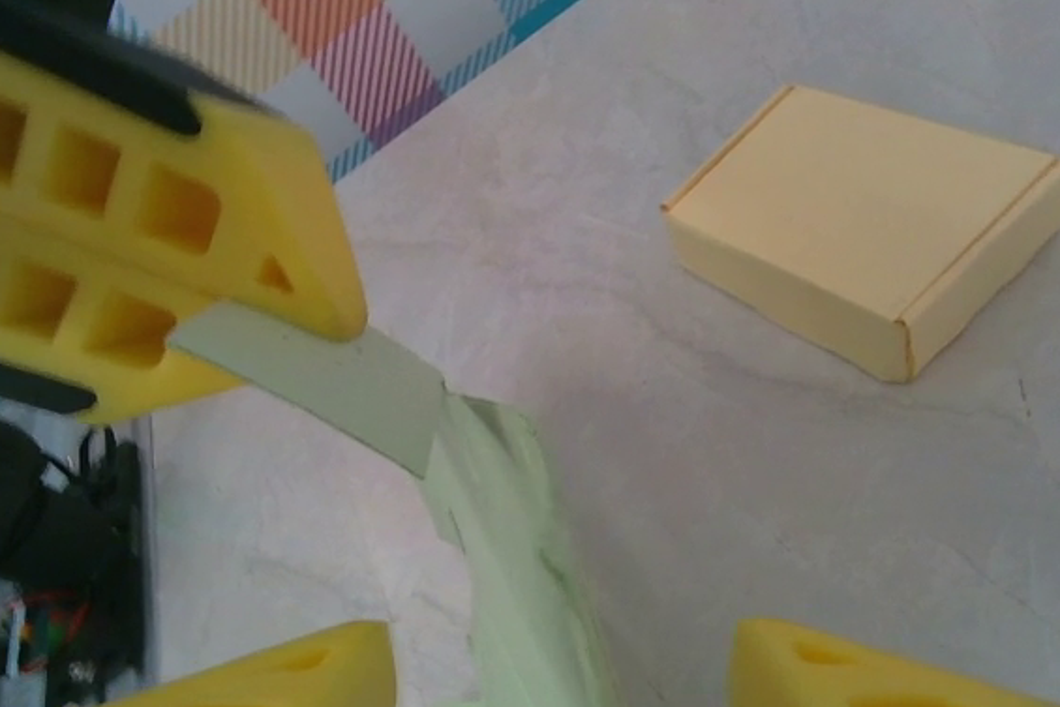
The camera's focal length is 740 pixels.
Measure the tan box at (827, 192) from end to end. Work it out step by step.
Physical span ~ 15.3 cm
Opposite edges: (731, 141), (1002, 285)
Span in pixels = sqrt((1002 - 731)**2 + (285 - 141)**2) = 307 px
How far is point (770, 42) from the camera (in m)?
0.496
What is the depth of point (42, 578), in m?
0.455
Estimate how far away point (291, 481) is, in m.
0.469
